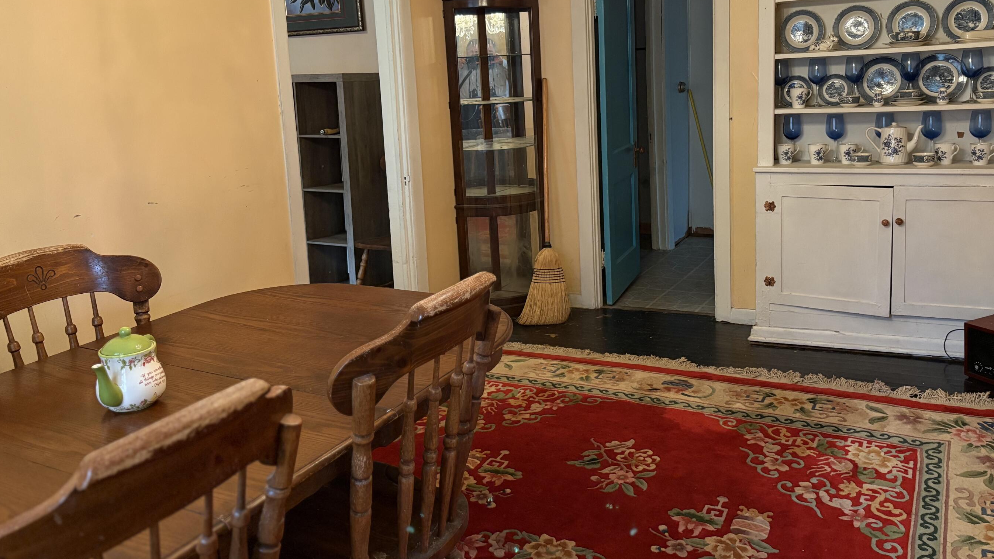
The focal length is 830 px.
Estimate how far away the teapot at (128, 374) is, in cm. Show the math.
Edge pixels: (126, 326), (126, 412)
Actual size ≈ 19.1 cm
Size in pixels = 412 - 326 = 86 px
Depth = focal length · actual size / size in pixels = 830 · 19.1 / 86 = 184.3 cm
